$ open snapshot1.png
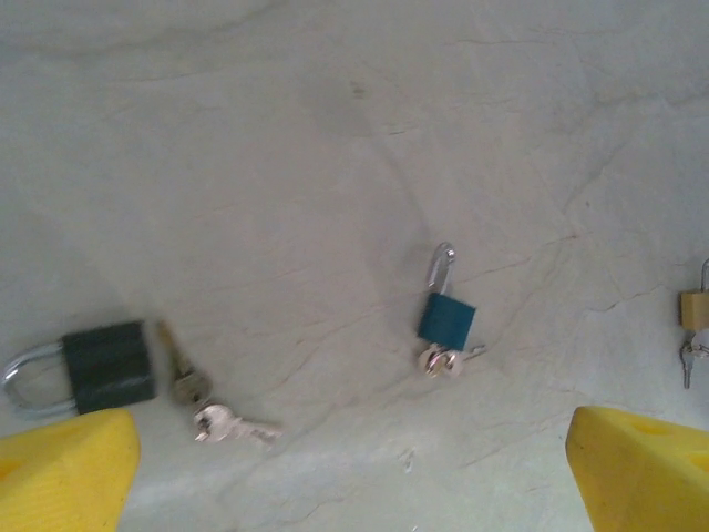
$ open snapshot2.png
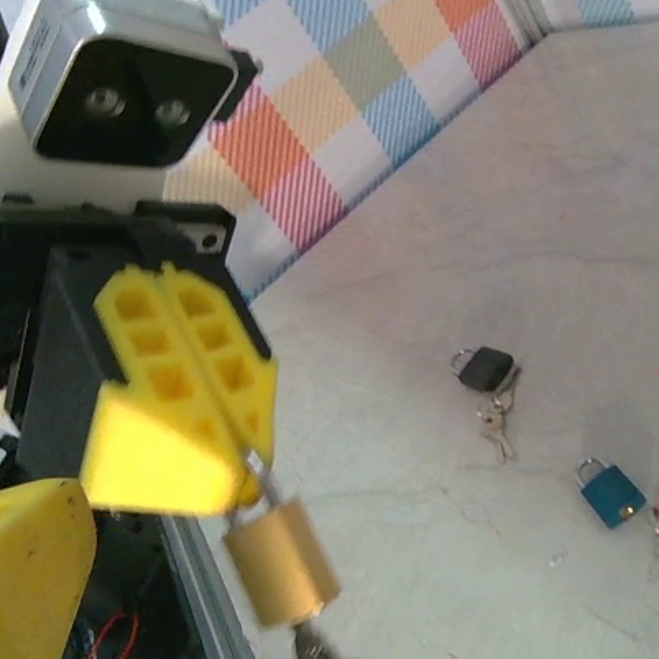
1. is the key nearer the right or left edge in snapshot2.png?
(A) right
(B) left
A
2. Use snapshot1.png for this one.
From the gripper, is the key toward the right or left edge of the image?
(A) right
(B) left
B
